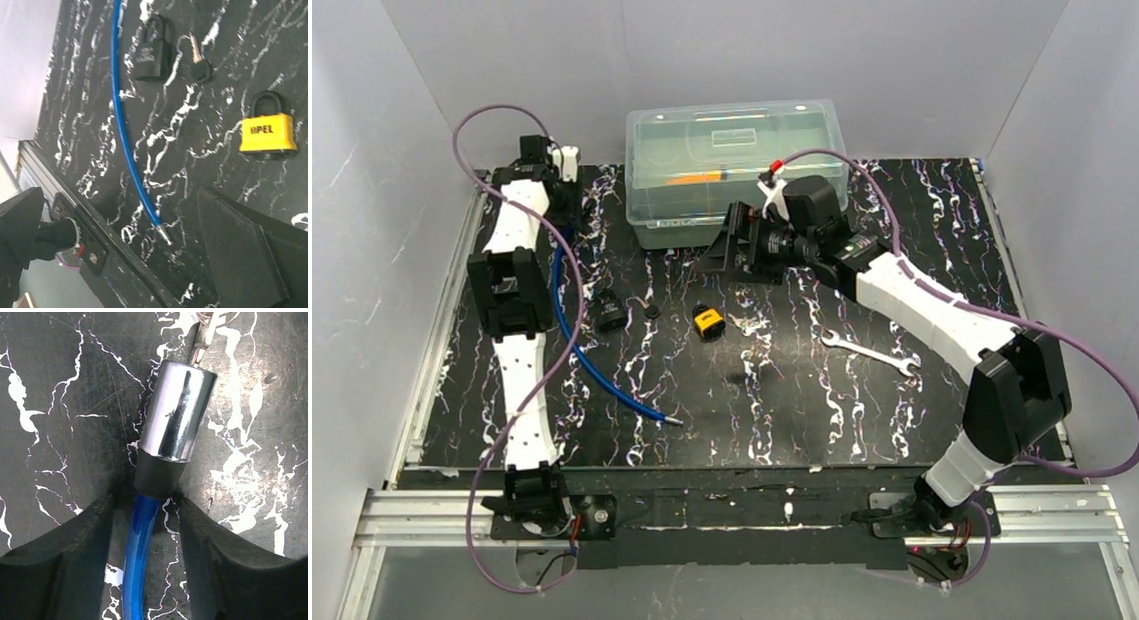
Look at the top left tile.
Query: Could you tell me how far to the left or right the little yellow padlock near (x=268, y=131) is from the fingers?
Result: 149 mm right
